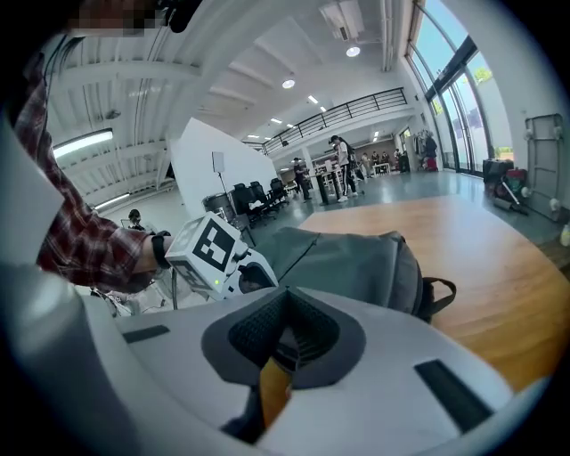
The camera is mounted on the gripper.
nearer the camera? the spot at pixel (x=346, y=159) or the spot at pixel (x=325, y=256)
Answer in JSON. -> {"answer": "spot at pixel (x=325, y=256)"}
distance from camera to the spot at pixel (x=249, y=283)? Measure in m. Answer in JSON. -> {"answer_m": 0.263}
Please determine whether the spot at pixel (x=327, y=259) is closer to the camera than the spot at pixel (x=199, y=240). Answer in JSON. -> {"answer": false}
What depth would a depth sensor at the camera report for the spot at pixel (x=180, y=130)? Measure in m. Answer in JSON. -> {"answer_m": 1.837}
